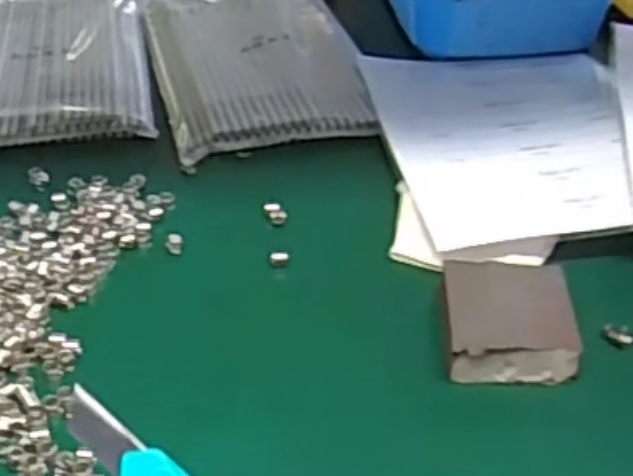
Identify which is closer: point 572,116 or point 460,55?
point 572,116

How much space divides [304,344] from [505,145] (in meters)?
0.26

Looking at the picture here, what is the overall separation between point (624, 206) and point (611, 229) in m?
0.03

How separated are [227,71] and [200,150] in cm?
11.5

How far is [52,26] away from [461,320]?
529mm

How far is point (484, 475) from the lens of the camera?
476 millimetres

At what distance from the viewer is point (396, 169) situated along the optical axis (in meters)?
0.67

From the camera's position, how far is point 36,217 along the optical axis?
2.025 ft

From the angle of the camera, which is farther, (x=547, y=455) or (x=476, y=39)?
(x=476, y=39)

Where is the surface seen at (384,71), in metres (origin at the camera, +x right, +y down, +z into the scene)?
(0.061, -0.151, 0.834)

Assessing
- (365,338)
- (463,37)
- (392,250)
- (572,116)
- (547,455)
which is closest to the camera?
(547,455)

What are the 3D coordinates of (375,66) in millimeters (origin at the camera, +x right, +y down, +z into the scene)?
(53, -157, 846)

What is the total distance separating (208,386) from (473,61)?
1.573 ft

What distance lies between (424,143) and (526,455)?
286 mm

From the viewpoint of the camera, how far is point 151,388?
19.75 inches

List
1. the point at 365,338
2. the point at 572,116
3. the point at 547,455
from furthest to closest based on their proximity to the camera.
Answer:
the point at 572,116 → the point at 365,338 → the point at 547,455

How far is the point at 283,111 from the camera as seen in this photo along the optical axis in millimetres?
730

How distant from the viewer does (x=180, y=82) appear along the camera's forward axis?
2.523 feet

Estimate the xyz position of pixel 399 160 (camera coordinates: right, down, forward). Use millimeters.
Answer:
(60, -57, 680)

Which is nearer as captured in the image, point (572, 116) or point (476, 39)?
point (572, 116)

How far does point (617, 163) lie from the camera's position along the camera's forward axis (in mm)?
658

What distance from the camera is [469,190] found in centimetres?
63.8

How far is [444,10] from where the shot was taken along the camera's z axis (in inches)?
31.90
